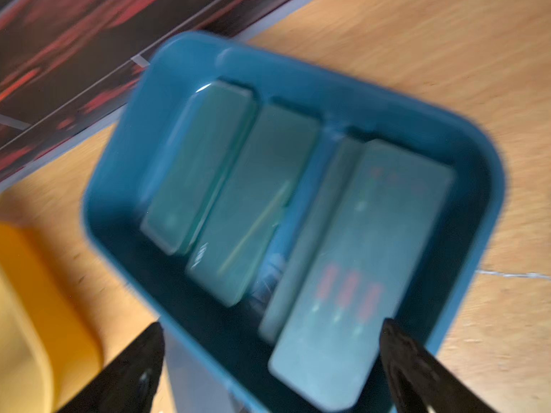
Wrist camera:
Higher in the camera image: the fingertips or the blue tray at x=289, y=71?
the blue tray at x=289, y=71
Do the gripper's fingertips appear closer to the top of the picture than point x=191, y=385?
yes
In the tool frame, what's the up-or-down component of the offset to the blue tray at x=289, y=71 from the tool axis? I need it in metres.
up: 0.085
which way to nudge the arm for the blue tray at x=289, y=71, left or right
right
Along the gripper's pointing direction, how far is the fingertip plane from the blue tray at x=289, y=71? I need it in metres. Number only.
0.186
